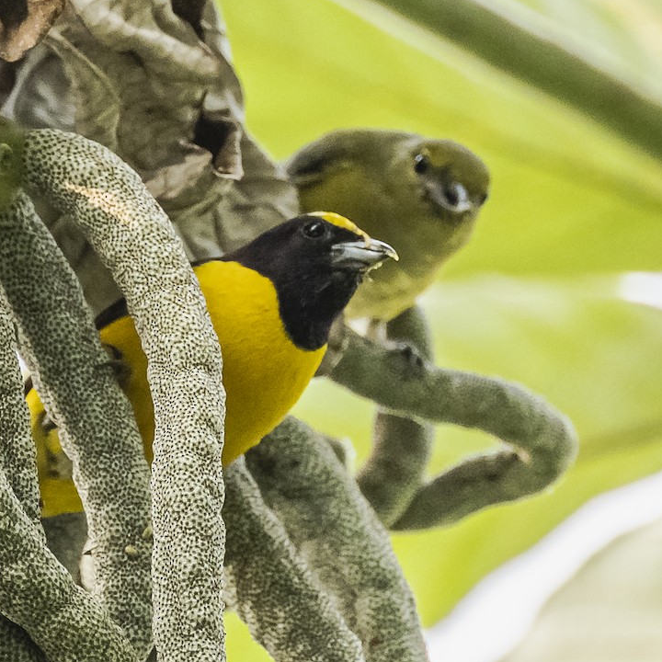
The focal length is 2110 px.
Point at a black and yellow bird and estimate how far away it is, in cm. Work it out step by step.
Pixel: (249, 329)
Opposite edges: (40, 485), (375, 239)
Span in pixels = √((375 − 40)² + (485 − 239)²) = 416 px
True span ≈ 8.2 cm
Distance from the camera = focal length × true span ÷ span in pixels = 2110 × 8.2 ÷ 416 = 41.6 cm
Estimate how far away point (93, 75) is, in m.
0.351
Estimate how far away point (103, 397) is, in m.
0.321
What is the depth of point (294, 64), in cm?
59.0
